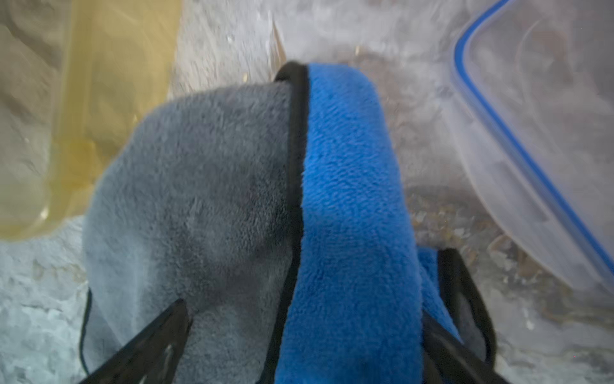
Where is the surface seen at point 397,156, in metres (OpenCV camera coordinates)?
(0.060, -0.018, 0.124)

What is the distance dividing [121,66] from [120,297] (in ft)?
0.519

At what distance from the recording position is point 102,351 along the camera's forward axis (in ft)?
0.494

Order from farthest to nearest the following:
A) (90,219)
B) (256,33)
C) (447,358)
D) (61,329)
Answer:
1. (61,329)
2. (256,33)
3. (90,219)
4. (447,358)

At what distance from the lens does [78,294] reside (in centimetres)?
17.0

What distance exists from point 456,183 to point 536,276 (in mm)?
57

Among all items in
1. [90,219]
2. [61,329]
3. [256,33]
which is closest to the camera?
[90,219]

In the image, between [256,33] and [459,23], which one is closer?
[459,23]

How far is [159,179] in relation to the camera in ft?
0.302

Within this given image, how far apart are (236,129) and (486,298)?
15.1 centimetres

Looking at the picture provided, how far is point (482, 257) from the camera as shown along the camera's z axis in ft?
0.377

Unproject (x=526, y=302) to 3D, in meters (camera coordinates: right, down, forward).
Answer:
(0.120, 0.054, 0.111)

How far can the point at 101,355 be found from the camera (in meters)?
0.150

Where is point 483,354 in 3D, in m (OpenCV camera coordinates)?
(0.087, 0.071, 0.099)

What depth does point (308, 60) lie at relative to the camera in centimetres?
13.5

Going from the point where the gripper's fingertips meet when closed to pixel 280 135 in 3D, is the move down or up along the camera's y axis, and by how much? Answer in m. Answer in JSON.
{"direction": "up", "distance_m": 0.071}

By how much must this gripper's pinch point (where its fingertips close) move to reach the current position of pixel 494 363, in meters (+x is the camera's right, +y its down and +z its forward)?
(0.093, 0.025, 0.005)

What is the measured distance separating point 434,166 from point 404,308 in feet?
0.270

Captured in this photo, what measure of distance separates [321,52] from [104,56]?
17.1 cm

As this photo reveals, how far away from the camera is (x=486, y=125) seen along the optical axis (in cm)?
11.4

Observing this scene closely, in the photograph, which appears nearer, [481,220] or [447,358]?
[447,358]

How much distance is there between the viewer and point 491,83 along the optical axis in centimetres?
11.3

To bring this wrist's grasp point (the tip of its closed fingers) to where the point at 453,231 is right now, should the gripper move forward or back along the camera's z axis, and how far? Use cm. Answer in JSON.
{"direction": "forward", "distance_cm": 2.2}

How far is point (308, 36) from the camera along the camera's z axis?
13.5 centimetres

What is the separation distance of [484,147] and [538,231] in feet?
0.155

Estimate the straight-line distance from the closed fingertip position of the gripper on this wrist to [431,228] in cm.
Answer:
8.6

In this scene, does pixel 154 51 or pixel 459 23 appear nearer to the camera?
pixel 459 23
